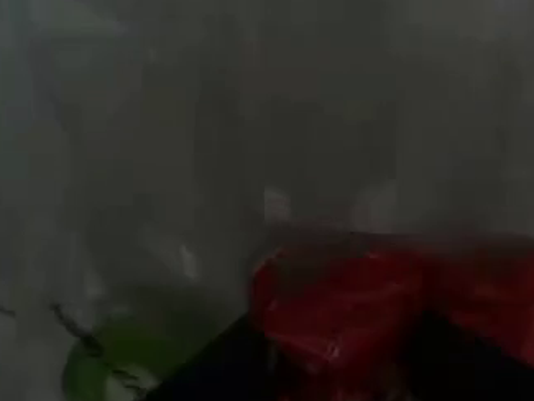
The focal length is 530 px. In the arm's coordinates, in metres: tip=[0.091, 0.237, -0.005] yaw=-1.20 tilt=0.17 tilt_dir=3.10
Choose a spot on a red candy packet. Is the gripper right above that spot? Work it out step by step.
Red candy packet: at (344, 387)
Spot straight below the gripper: (345, 331)
Error right in the image ≈ -0.001 m
Error up in the image ≈ 0.003 m
Image right, in the arm's axes = (cos(yaw), sin(yaw)) = (cos(-1.20), sin(-1.20)) = (0.362, -0.932)
Image up, in the arm's axes = (-sin(yaw), cos(yaw)) = (0.932, 0.362)
Move = error right × image right + error up × image up = -0.001 × (0.362, -0.932) + 0.003 × (0.932, 0.362) = (0.002, 0.002) m
Target = tip + move = (0.091, 0.237) + (0.002, 0.002) = (0.093, 0.239) m
Length of the move = √(0.002² + 0.002²) = 0.003 m
Lined up (within 0.02 m)? 0.003 < 0.02, so yes
